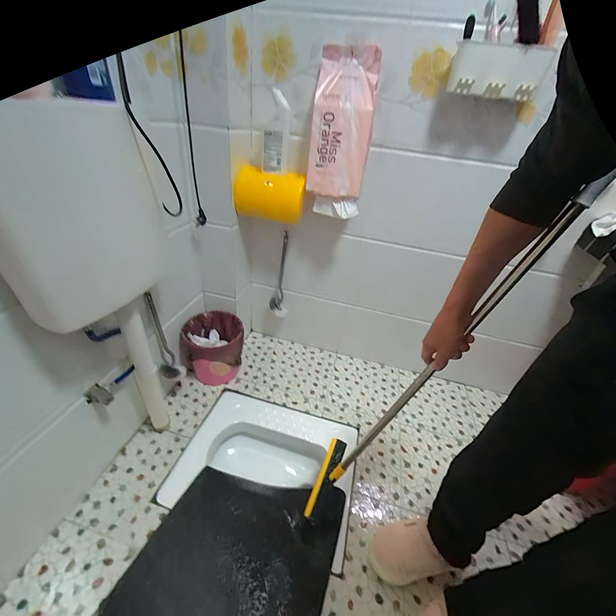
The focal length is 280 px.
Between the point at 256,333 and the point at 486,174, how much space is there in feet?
3.785

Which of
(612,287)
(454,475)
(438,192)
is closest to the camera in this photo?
(612,287)

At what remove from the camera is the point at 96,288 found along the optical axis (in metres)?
0.981

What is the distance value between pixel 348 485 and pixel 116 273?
1.047m

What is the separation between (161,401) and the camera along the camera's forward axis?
1.038 meters

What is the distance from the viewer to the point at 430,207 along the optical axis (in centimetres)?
106.7

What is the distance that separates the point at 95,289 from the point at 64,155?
0.506 meters

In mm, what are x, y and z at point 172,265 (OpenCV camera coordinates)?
(-500, -154, 1038)

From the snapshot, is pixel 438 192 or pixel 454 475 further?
pixel 438 192

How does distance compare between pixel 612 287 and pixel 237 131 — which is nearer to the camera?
pixel 612 287

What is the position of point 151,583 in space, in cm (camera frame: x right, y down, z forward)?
(-36.4, 64.3, 66.0)

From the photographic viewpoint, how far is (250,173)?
2.975ft

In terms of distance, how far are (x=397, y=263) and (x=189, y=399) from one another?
0.976m

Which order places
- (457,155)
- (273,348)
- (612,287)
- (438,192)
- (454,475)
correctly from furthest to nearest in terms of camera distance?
(273,348)
(438,192)
(457,155)
(454,475)
(612,287)

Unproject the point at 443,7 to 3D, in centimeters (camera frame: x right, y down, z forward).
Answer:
(40.4, -89.2, 83.9)

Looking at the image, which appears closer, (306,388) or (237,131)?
(237,131)

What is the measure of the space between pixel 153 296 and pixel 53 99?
715 mm

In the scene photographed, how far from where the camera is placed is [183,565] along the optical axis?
694 millimetres

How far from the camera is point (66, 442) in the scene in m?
0.811

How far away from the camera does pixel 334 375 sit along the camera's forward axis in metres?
1.257

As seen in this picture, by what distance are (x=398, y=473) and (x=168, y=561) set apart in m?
0.694

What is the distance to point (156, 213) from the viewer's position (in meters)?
0.811

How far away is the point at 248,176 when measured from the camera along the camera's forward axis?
0.900m
